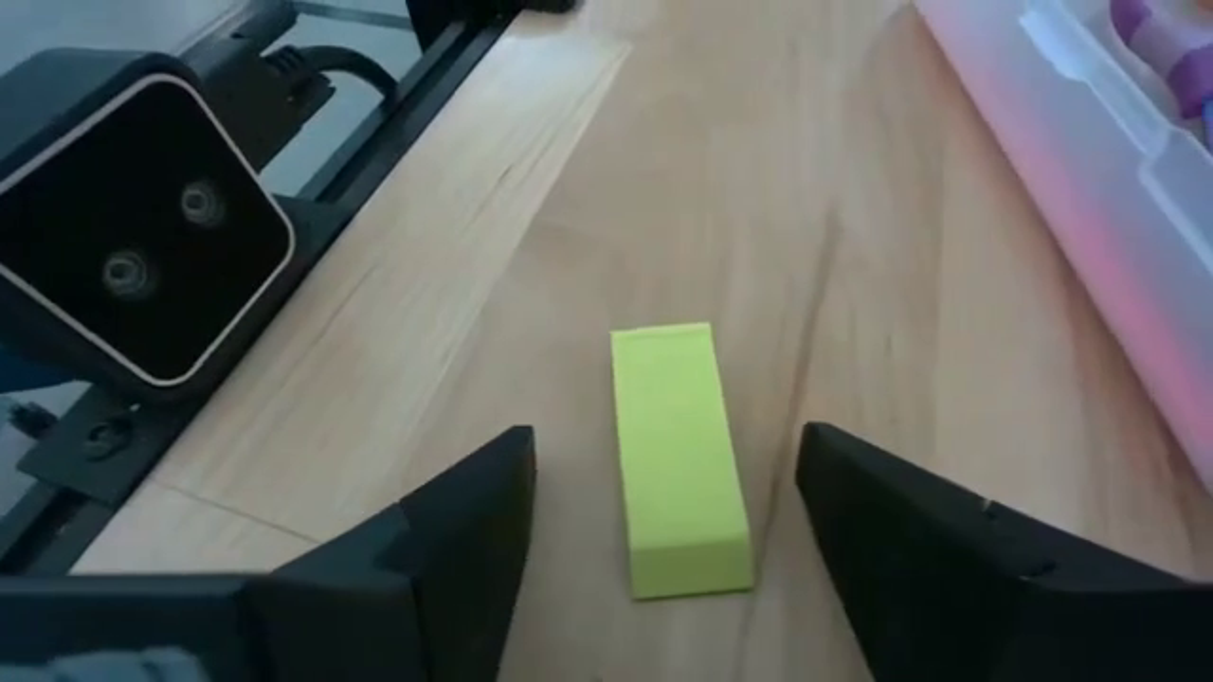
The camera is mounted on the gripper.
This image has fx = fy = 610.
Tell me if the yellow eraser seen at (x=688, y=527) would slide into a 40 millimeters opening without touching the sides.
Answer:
Yes.
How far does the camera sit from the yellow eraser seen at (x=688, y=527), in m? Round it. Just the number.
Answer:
0.09
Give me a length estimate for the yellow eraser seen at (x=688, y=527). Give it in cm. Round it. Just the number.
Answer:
4
